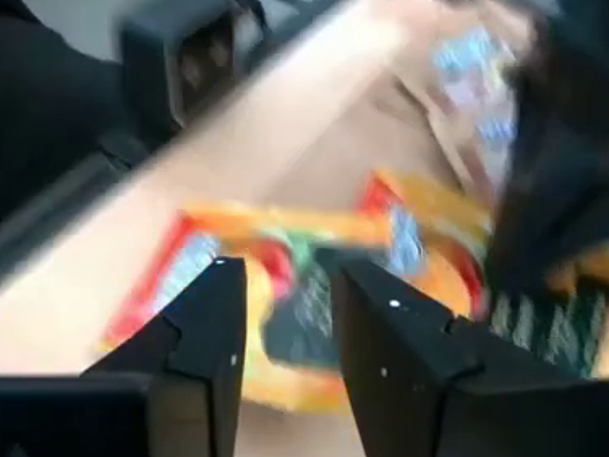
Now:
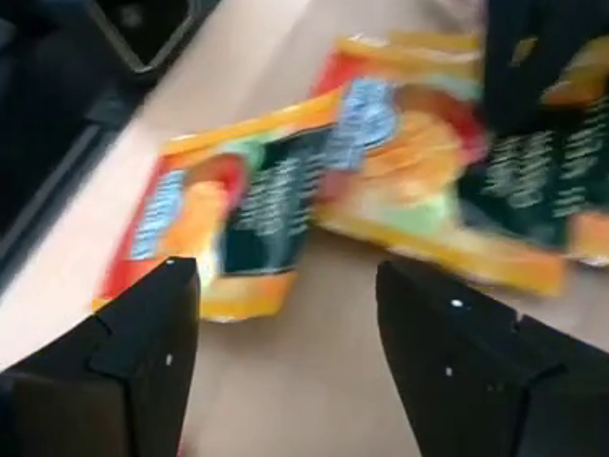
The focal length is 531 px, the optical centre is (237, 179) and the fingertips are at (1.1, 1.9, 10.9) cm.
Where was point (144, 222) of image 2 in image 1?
[169, 278]
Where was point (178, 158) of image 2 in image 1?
[210, 222]
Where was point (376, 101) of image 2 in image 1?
[408, 234]
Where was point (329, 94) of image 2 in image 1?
[371, 214]
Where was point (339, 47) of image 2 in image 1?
[375, 173]
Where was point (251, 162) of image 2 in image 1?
[300, 259]
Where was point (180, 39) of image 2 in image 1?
[208, 101]
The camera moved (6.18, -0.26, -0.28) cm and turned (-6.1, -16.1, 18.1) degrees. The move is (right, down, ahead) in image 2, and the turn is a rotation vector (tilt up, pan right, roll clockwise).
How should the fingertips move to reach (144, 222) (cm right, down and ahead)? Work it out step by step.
Match in image 1: (169, 278)
Lens distortion: small
Corrected for the turn = (169, 278) rotated by (6.1, 16.1, -18.1) degrees = (342, 214)
Disparity in x = 342 − 144 = 198 px
Pixels from centre = 342 − 237 = 105 px
Depth = (focal length × move right − pixels from centre × move ahead) ÷ disparity = (531 × 6.18 − 105 × (-0.28)) ÷ 198 = (3281.58 − (-29.4)) ÷ 198 = 3310.98 ÷ 198 = 16.7 cm
Right of the camera = (x − centre x) × depth ÷ focal length = (144 − 237) × 16.7 ÷ 531 = -2.9 cm
Down from the camera = (y − centre y) × depth ÷ focal length = (222 − 179) × 16.7 ÷ 531 = 1.4 cm
From the fingertips = (right, down, depth) − fingertips = (-2.9, 1.4, 16.7) − (1.1, 1.9, 10.9) = (-4.0, -0.5, 5.8) cm
Would closing now pinch that exact spot? no
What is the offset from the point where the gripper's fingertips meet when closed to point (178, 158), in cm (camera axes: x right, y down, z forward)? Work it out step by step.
Match in image 1: (210, 222)
Lens distortion: small
Corrected for the turn = (210, 222) rotated by (6.1, 16.1, -18.1) degrees = (365, 149)
Disparity in x = 365 − 178 = 187 px
Pixels from centre = 365 − 237 = 128 px
Depth = (focal length × move right − pixels from centre × move ahead) ÷ disparity = (531 × 6.18 − 128 × (-0.28)) ÷ 187 = (3281.58 − (-35.84)) ÷ 187 = 3317.42 ÷ 187 = 17.7 cm
Right of the camera = (x − centre x) × depth ÷ focal length = (178 − 237) × 17.7 ÷ 531 = -2.0 cm
Down from the camera = (y − centre y) × depth ÷ focal length = (158 − 179) × 17.7 ÷ 531 = -0.7 cm
From the fingertips = (right, down, depth) − fingertips = (-2.0, -0.7, 17.7) − (1.1, 1.9, 10.9) = (-3.1, -2.6, 6.8) cm
Would closing now pinch that exact spot? no
